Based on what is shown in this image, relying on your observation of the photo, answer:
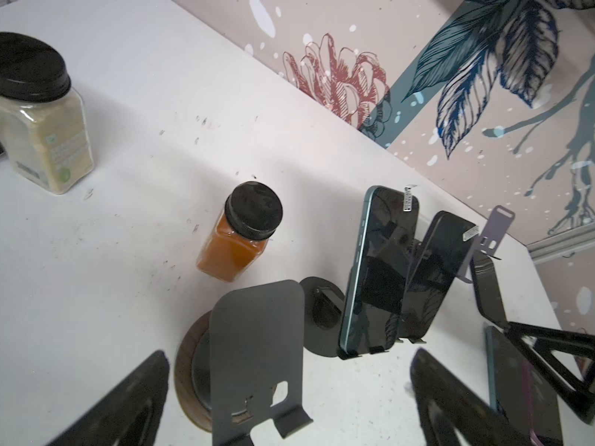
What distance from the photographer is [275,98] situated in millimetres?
445

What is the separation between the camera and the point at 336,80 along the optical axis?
522 millimetres

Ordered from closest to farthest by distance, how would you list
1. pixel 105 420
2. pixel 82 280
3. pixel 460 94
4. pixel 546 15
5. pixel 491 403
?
pixel 105 420, pixel 82 280, pixel 491 403, pixel 546 15, pixel 460 94

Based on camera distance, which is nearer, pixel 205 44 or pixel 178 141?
pixel 178 141

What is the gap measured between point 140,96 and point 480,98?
608mm

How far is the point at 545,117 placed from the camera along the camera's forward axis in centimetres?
52.2

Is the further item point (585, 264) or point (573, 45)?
point (585, 264)

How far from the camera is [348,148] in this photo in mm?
496

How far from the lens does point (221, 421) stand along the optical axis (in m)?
0.16

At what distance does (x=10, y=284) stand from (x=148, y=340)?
10.3cm

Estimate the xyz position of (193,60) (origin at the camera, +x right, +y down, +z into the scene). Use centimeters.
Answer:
(-16.3, -23.9, 38.1)

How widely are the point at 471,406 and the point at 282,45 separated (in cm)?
56.5

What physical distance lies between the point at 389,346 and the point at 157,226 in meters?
0.26

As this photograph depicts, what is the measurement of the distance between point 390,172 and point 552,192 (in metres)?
0.45

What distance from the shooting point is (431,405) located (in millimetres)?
85

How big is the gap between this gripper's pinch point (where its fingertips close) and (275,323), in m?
0.08

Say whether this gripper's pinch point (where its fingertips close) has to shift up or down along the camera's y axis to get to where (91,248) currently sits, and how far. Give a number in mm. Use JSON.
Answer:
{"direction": "up", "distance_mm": 28}

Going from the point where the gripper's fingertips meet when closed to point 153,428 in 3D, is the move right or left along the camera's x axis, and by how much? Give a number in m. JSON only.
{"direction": "left", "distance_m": 0.044}

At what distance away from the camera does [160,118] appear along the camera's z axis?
30.3 cm

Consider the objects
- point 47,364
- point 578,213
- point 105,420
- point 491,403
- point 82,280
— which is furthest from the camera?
point 578,213

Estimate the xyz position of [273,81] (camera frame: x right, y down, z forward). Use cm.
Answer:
(-4.5, -25.0, 46.7)

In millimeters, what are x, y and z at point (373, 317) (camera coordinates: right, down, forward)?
(71, 83, 241)

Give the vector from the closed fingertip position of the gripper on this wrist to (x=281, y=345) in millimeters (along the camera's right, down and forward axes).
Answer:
(-7, 31, 82)

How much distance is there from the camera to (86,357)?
0.591 feet

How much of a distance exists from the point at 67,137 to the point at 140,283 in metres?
0.12

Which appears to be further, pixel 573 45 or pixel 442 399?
pixel 573 45

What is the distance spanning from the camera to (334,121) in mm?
515
